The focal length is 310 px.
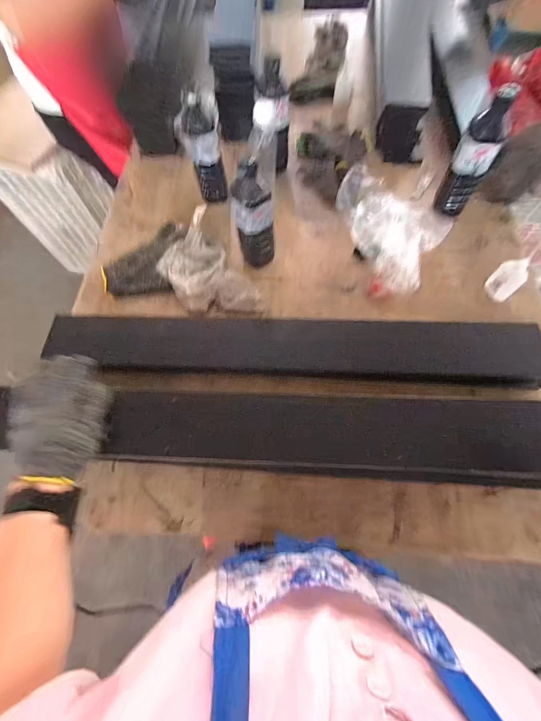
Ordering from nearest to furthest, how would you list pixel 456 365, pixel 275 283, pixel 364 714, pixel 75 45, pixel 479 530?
1. pixel 364 714
2. pixel 479 530
3. pixel 456 365
4. pixel 275 283
5. pixel 75 45

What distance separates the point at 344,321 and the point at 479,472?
12.47 inches

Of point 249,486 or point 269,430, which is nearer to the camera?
point 249,486

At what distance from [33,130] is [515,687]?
1728 millimetres

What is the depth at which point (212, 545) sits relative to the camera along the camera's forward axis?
1.417 feet

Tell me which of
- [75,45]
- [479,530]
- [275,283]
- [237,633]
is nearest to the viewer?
[237,633]

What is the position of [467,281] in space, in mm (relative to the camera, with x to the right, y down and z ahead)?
(364, -145, 564)

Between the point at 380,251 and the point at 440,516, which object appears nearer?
the point at 440,516

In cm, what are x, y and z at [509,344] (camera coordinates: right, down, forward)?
(37.3, -2.5, 47.8)

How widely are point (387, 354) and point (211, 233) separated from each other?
44.6cm

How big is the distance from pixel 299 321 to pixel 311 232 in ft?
0.72

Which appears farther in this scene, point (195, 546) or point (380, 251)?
point (380, 251)

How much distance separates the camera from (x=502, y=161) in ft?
2.12

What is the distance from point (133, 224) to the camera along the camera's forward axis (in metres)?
0.67

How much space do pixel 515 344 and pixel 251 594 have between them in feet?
1.65

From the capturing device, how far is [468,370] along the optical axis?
19.98 inches

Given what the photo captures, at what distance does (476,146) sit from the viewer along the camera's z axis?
20.18 inches

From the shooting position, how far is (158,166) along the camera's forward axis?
733mm

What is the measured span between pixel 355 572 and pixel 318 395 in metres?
0.30

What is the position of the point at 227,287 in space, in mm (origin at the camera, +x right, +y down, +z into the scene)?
(-80, -136, 573)

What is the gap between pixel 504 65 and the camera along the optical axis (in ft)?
2.86

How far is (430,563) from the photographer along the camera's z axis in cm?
40.5

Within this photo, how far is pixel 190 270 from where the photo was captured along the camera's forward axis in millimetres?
591
